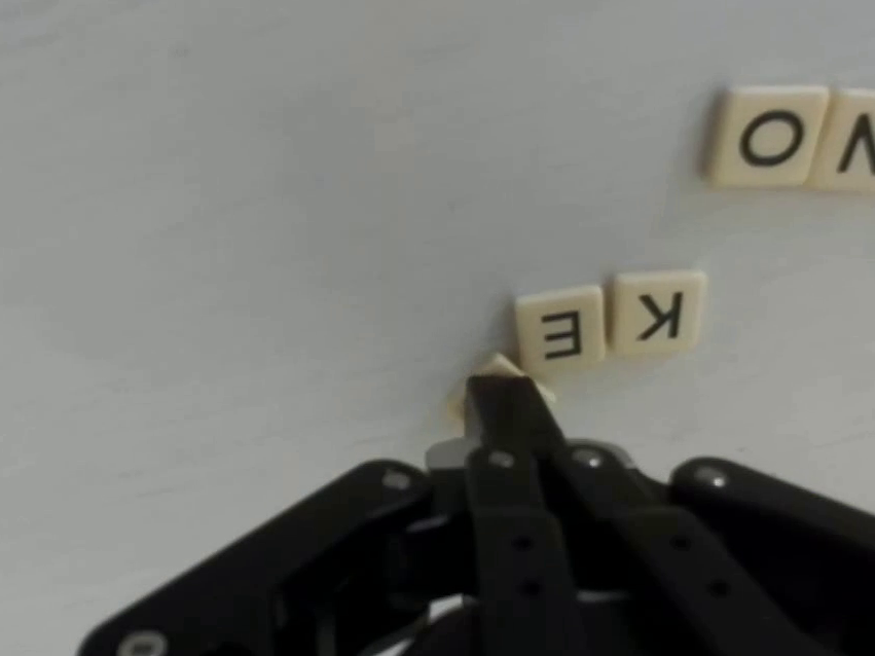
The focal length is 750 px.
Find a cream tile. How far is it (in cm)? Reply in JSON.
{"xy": [769, 121], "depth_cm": 14.2}
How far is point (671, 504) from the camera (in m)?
0.120
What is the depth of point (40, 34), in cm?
13.8
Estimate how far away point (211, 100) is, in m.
0.144
